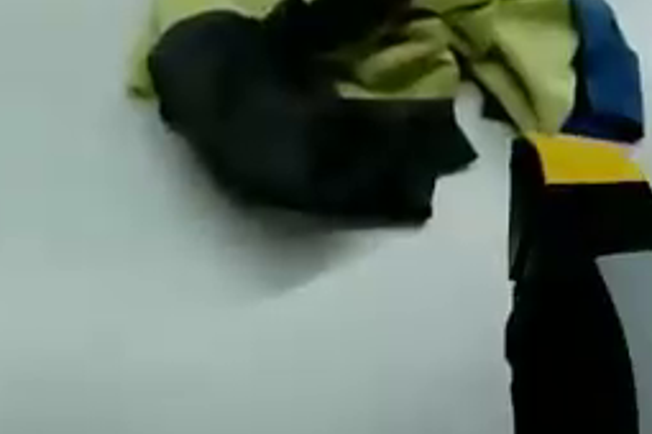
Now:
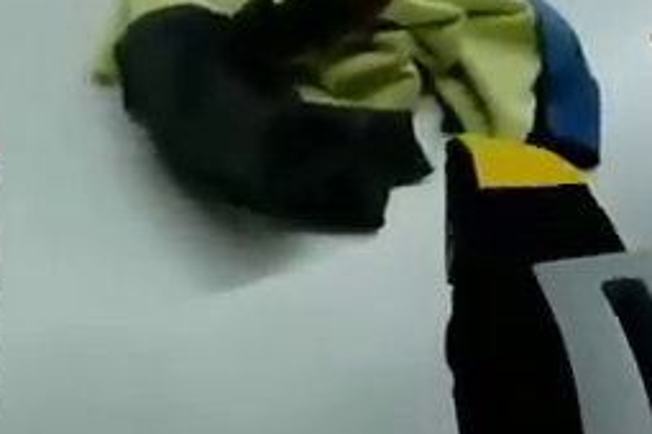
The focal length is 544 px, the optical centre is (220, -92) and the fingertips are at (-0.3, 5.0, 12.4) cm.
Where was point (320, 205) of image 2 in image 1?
[367, 199]
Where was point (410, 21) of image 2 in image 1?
[442, 8]
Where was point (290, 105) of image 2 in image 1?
[328, 102]
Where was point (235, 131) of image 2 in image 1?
[275, 132]
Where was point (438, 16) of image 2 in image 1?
[470, 0]
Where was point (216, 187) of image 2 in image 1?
[259, 189]
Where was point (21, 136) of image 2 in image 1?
[54, 152]
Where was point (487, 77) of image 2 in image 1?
[524, 57]
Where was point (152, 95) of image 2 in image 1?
[188, 104]
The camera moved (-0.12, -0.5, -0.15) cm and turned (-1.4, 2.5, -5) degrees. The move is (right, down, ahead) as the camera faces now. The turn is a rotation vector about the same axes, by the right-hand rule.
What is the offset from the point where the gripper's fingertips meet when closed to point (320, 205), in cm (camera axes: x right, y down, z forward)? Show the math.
Same point in image 1: (367, 199)
Lens distortion: too large to triangulate
Depth ≈ 19.7 cm
Right of the camera ≈ 4.1 cm
Down from the camera ≈ 12.3 cm
From the fingertips = (right, down, depth) - fingertips = (4.1, 12.3, 19.7) - (-0.3, 5.0, 12.4) = (4.4, 7.3, 7.3) cm
Would the fingertips close on that exact spot? no
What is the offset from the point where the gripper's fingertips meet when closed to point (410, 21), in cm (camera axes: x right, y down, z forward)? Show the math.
Same point in image 1: (442, 8)
Lens distortion: too large to triangulate
Depth ≈ 25.3 cm
Right of the camera ≈ 9.4 cm
Down from the camera ≈ 5.6 cm
From the fingertips = (right, down, depth) - fingertips = (9.4, 5.6, 25.3) - (-0.3, 5.0, 12.4) = (9.7, 0.6, 12.9) cm
Would the fingertips close on that exact spot? no
